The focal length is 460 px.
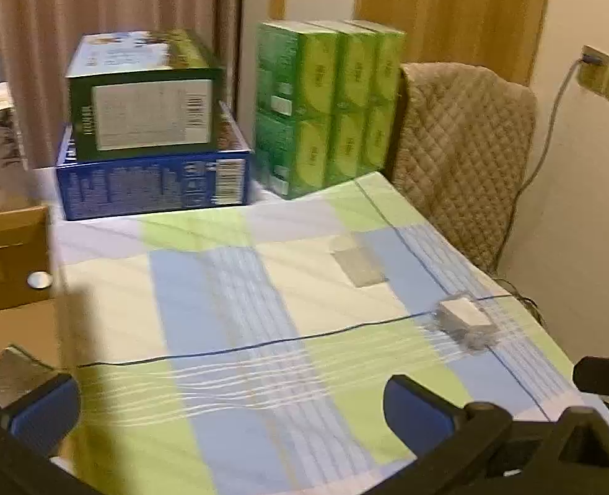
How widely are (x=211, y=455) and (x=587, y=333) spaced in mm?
934

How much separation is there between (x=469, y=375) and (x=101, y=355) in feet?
1.338

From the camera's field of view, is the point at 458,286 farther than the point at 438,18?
No

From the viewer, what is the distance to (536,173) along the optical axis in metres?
1.028

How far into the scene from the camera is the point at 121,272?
53.9cm

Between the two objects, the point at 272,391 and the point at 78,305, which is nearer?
the point at 272,391

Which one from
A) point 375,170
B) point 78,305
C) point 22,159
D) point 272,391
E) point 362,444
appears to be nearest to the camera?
point 362,444

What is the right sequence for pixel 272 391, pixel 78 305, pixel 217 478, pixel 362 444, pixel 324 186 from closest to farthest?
1. pixel 217 478
2. pixel 362 444
3. pixel 272 391
4. pixel 78 305
5. pixel 324 186

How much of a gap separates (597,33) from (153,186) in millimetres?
953

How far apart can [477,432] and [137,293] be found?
1.608ft

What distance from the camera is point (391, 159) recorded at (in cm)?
90.8

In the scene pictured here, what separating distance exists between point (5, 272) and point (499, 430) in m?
0.500

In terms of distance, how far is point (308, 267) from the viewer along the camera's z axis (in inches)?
23.73

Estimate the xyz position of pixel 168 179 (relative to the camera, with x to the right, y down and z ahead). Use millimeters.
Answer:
(-189, -97, 626)

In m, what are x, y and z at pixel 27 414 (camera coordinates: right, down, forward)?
(-0.066, 0.041, 0.092)

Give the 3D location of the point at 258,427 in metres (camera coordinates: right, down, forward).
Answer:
(-0.040, 0.167, 0.404)

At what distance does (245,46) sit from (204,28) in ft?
0.500

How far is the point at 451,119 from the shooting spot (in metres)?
0.906

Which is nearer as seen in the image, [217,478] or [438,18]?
[217,478]

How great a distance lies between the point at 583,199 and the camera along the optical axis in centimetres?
90.7

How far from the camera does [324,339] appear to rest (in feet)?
1.664

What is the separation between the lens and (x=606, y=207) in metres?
0.850

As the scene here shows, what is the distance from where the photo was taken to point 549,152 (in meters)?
0.986
